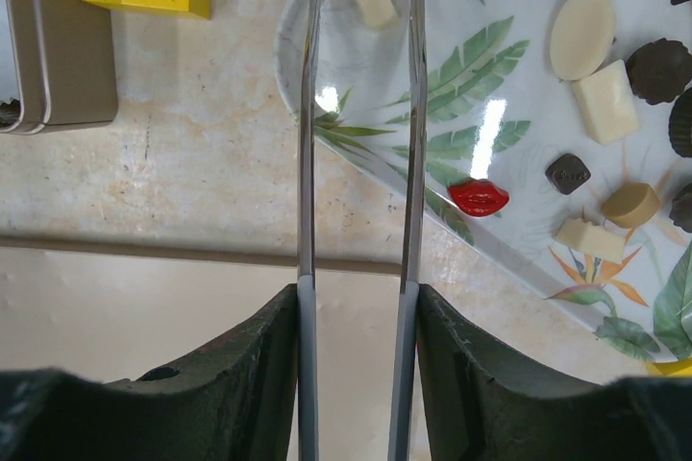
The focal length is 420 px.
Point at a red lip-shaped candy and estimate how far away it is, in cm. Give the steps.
Position in the image: (479, 197)
Edges: (451, 197), (508, 197)
Size in the image = 508 − 451 = 57 px
Real size ≈ 3.1 cm
Depth = focal length × real size ÷ size in the image = 420 × 3.1 ÷ 57 = 22.8 cm
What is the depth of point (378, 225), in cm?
24.6
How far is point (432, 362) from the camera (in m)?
0.107
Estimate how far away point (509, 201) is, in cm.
23.5
